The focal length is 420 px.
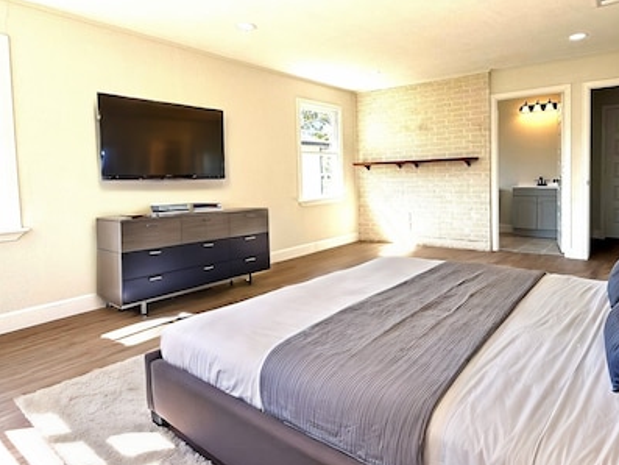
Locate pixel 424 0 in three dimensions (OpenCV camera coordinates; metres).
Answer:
(0.96, -1.92, 3.23)

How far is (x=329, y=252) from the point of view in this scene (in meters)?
6.41

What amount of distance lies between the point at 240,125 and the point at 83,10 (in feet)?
6.68

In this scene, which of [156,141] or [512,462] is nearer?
[512,462]

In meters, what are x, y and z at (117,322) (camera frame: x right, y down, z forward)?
(-1.59, 0.73, 3.77)

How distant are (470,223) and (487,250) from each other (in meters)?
0.46

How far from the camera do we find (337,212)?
685 cm

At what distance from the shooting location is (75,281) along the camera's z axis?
4.01 metres

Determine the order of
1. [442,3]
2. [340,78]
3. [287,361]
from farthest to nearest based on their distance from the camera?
[340,78]
[442,3]
[287,361]

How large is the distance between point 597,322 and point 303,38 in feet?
12.0

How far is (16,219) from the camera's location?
3.61 metres

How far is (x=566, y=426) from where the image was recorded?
1.12 metres

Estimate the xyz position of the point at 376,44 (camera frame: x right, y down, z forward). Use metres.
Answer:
(0.75, -2.06, 4.37)

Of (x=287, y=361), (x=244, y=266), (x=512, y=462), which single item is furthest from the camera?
(x=244, y=266)

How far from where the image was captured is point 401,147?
6589mm

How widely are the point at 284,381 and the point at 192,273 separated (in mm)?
2872

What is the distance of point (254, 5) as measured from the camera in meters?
3.38

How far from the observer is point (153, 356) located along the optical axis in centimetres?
218

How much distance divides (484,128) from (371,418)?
533cm

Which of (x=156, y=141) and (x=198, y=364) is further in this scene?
(x=156, y=141)

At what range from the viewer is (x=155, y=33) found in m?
4.14

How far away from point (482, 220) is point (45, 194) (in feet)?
17.2

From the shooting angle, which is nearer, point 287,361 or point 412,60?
point 287,361
